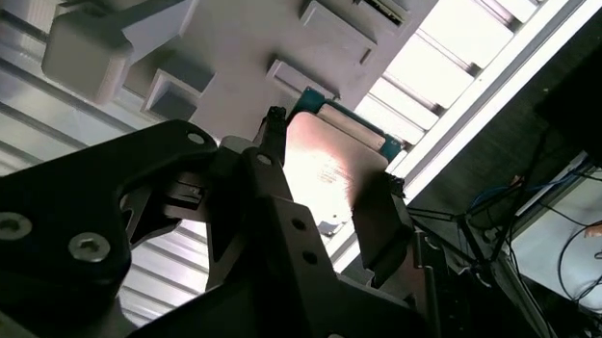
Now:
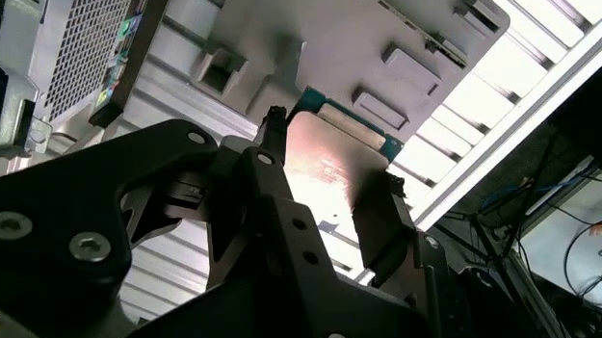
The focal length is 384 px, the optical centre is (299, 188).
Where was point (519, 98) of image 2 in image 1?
[480, 70]
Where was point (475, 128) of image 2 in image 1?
[427, 109]
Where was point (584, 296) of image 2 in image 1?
[579, 300]
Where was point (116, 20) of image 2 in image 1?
out of view
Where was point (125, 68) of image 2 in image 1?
out of view
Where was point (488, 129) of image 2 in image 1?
[444, 110]
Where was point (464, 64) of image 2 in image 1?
[400, 19]
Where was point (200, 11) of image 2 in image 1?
out of view
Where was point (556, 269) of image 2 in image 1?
[549, 272]
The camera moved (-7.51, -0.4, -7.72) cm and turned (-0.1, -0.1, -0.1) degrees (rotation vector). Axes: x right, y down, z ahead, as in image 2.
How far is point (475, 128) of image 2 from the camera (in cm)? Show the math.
Match in image 1: (427, 109)
Lens distortion: small
With the camera's turn undone = (427, 109) rotated by (0.1, 0.1, 0.1) degrees = (428, 108)
Shift in x = 428 - 475 = -47 px
Pixels from centre = 428 - 299 = 129 px
Depth = (focal length * move right - pixels from centre * move ahead) / shift = (384 * (-7.51) - 129 * (-7.72)) / (-47) = (-2883.84 - (-995.88)) / (-47) = -1887.96 / (-47) = 40.2 cm
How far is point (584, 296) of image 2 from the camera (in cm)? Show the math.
Match in image 1: (579, 300)
Lens distortion: small
With the camera's turn undone = (579, 300) rotated by (0.1, 0.1, 0.1) degrees = (580, 300)
Shift in x = 580 - 584 = -4 px, too small to triangulate
Depth ~ 153.9 cm
